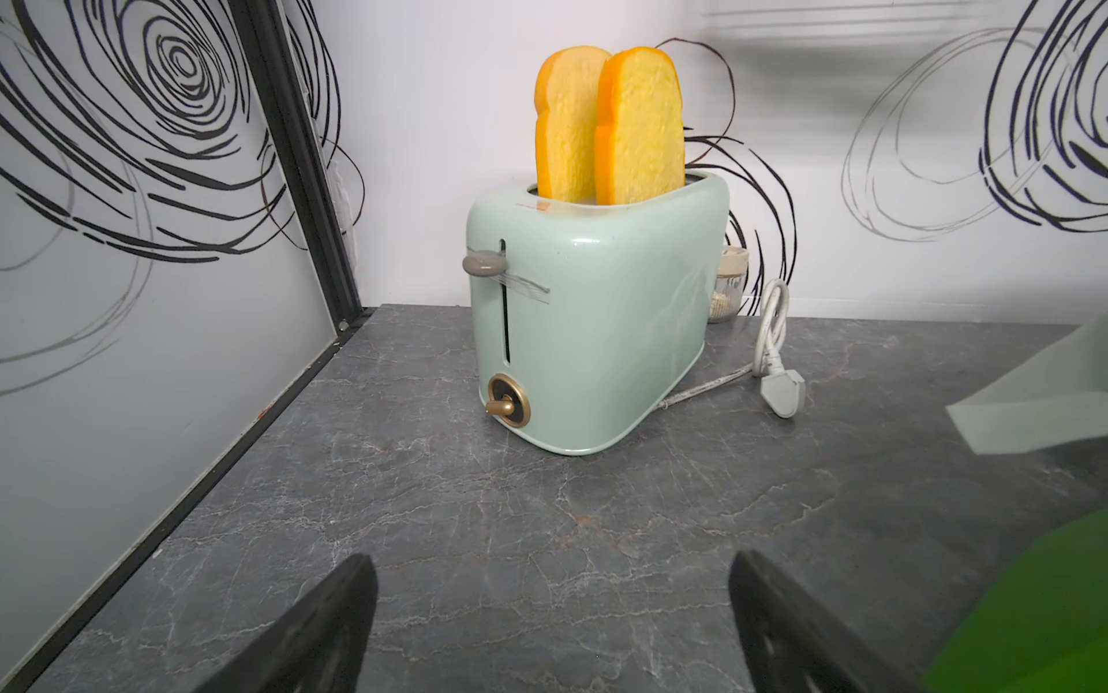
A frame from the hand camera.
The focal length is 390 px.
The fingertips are 13 cm off the counter.
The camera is 22 cm above the counter.
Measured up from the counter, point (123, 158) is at 18 cm.
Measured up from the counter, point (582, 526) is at 0 cm.
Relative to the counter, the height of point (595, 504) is 0 cm.
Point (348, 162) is 15 cm above the counter.
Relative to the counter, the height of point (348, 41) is 26 cm.
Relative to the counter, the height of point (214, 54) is 25 cm.
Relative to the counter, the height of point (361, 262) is 3 cm.
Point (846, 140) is 18 cm above the counter.
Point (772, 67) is 24 cm above the counter.
